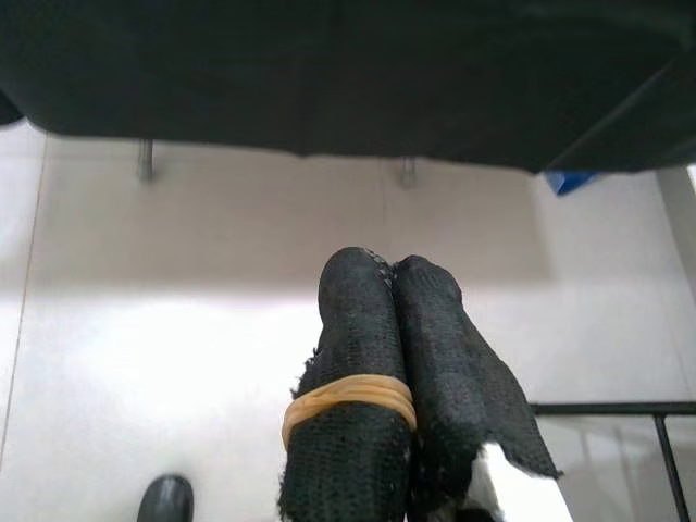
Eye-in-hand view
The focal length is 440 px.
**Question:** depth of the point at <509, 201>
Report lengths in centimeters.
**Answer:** Roughly 87.8 cm from the viewpoint.

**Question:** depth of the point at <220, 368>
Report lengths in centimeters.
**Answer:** Roughly 66.3 cm from the viewpoint.

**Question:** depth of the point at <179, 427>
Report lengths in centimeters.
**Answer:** Roughly 62.5 cm from the viewpoint.

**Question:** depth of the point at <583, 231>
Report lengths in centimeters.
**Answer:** Roughly 88.6 cm from the viewpoint.

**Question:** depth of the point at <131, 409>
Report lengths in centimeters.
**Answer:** Roughly 62.1 cm from the viewpoint.

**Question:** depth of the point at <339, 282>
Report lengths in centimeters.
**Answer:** Roughly 8.0 cm from the viewpoint.

